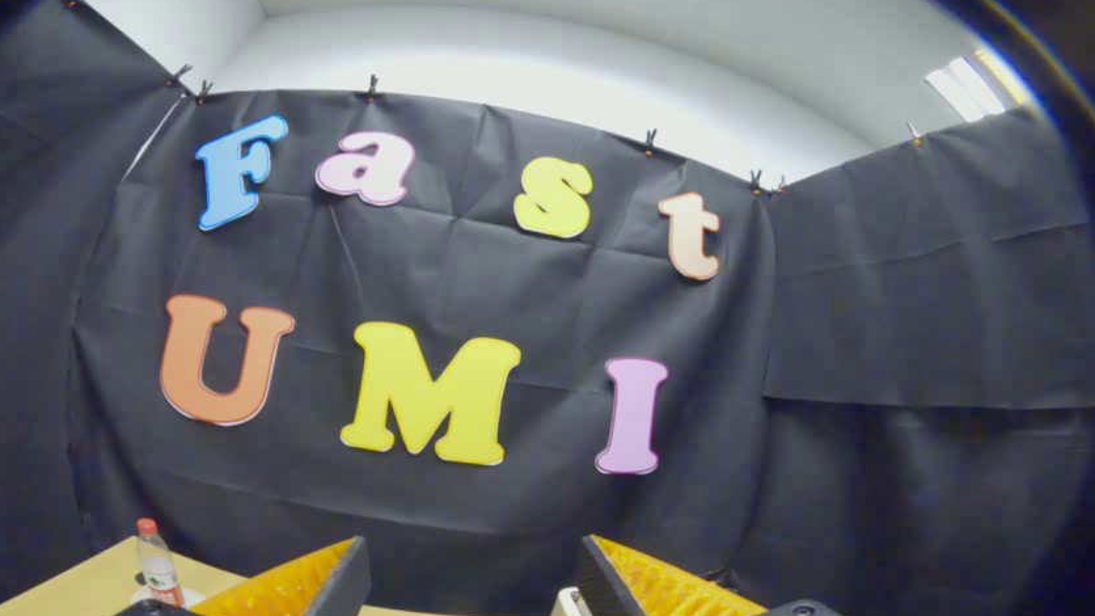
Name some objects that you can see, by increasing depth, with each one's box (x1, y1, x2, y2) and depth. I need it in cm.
1. orange letter: [160, 295, 295, 426]; 76.7 cm
2. blue letter: [195, 114, 289, 231]; 82.0 cm
3. yellow letter: [341, 322, 521, 465]; 84.5 cm
4. pink letter: [316, 132, 414, 206]; 88.2 cm
5. pink letter: [596, 358, 668, 474]; 90.2 cm
6. yellow letter: [513, 156, 593, 239]; 93.8 cm
7. orange letter: [659, 193, 719, 280]; 97.0 cm

